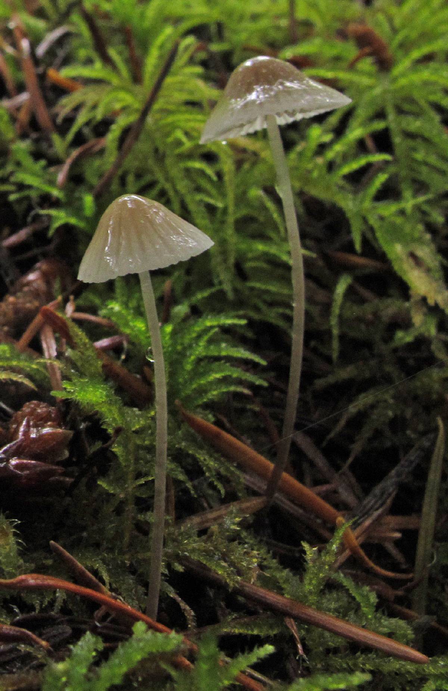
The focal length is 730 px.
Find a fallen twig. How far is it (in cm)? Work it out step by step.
Location: (136, 126)
Endpoints: (96, 197), (177, 42)
Span in the image = √((177 − 96)² + (197 − 42)²) = 175 px
True span ≈ 2.4 cm
Distance from the camera = focal length × true span / span in the image = 730 × 2.4 / 175 = 10.0 cm
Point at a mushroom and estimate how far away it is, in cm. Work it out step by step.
Location: (249, 115)
Endpoints: (263, 56), (273, 491)
Span in the image = √((273 − 263)² + (491 − 56)²) = 435 px
True span ≈ 4.7 cm
Distance from the camera = focal length × true span / span in the image = 730 × 4.7 / 435 = 7.9 cm
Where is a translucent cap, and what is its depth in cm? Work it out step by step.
Location: (267, 99)
Endpoints: (212, 112), (342, 93)
Span in the image = √((342 − 212)² + (112 − 93)²) = 131 px
True span ≈ 1.4 cm
Distance from the camera = focal length × true span / span in the image = 730 × 1.4 / 131 = 7.8 cm
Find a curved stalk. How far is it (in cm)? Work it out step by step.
Location: (296, 303)
Endpoints: (271, 497), (274, 115)
Span in the image = √((274 − 271)² + (497 − 115)²) = 382 px
True span ≈ 4.3 cm
Distance from the camera = focal length × true span / span in the image = 730 × 4.3 / 382 = 8.2 cm
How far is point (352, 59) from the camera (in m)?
0.115
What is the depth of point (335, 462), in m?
0.092
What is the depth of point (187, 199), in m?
0.101
